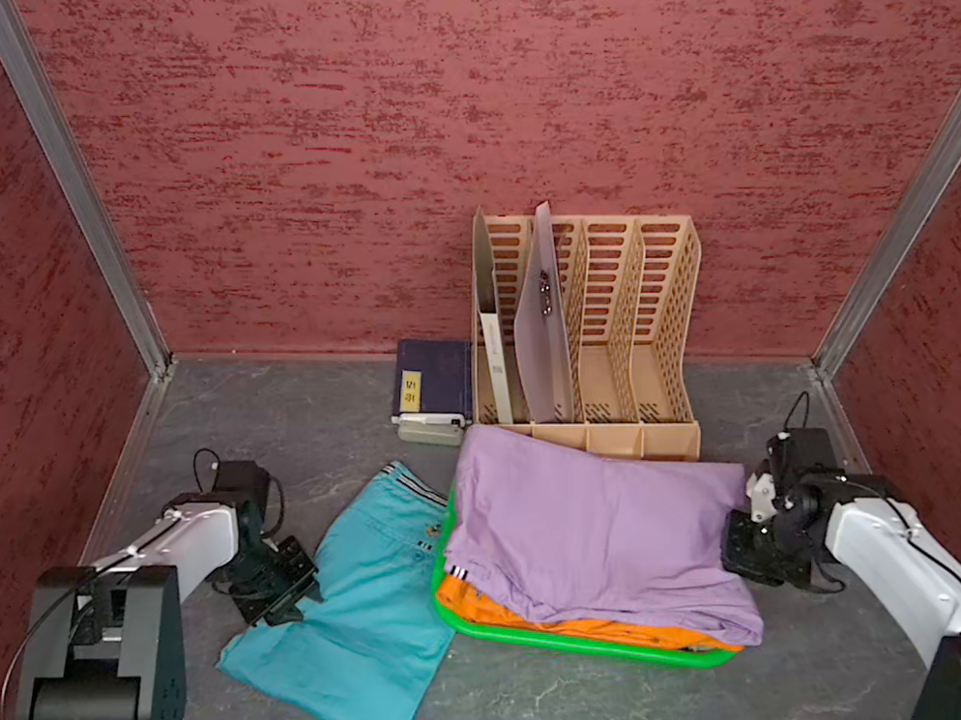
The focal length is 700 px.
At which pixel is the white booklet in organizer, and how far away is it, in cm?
(496, 364), 92.6 cm
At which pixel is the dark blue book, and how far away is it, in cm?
(437, 372), 121.8 cm
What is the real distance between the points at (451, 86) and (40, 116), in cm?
53.0
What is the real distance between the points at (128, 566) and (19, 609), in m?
0.513
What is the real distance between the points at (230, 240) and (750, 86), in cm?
76.6
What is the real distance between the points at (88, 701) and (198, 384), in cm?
80.4
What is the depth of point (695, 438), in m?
1.032
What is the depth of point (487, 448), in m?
0.914
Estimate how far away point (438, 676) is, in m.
0.872
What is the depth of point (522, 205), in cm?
102.6
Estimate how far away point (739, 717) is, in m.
0.856
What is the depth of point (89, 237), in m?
1.039
